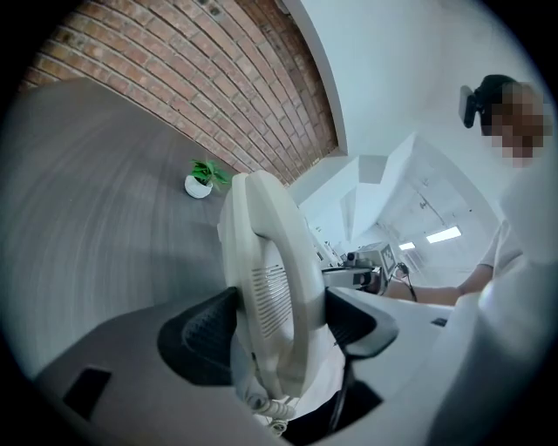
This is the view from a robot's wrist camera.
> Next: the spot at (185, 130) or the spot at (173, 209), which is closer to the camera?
The spot at (173, 209).
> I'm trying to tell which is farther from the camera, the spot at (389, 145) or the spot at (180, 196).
The spot at (389, 145).
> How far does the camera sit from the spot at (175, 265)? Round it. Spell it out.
Six inches.
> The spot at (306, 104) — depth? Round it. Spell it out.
Twenty-two inches.
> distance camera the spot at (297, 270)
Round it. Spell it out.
Four inches.
